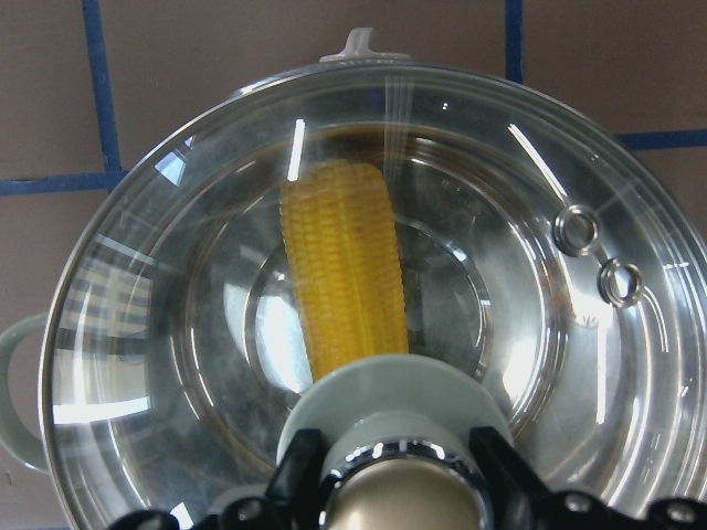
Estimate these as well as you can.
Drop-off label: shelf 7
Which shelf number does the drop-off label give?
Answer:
The label gives shelf 7.
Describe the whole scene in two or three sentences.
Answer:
A shiny metal pot with a clear glass lid sits on a brown surface marked with blue lines, and a piece of yellow corn is inside it. The lid has two small metal rings on its right side, and a pale handle sticks out at the left. Dark gripper parts are visible at the bottom edge, around a rounded metallic knob.
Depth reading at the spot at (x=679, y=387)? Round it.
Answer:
19 centimeters
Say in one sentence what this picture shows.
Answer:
It shows a view from above of a piece of corn inside a metal pot covered by a glass lid, with a gripper at the bottom edge.
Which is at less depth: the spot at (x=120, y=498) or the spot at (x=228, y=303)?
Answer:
The spot at (x=120, y=498)
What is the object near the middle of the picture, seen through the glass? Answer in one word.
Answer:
Corn
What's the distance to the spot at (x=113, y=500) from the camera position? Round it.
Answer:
19 centimeters
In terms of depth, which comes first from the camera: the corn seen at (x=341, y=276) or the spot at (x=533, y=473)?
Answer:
The spot at (x=533, y=473)
